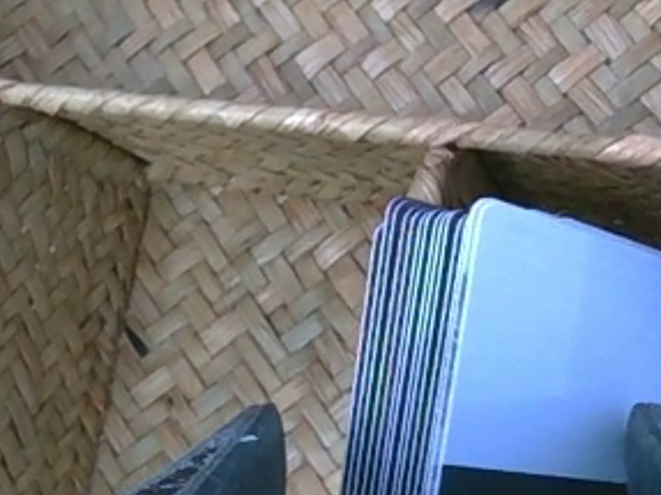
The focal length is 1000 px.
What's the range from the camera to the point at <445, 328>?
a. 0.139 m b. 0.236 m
a
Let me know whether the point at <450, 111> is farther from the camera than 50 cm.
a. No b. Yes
a
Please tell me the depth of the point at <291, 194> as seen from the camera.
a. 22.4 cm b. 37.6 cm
a
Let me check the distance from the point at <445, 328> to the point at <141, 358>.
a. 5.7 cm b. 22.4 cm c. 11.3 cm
c
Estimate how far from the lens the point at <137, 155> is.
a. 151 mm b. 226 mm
b
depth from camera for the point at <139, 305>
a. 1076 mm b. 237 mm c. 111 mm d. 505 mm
b
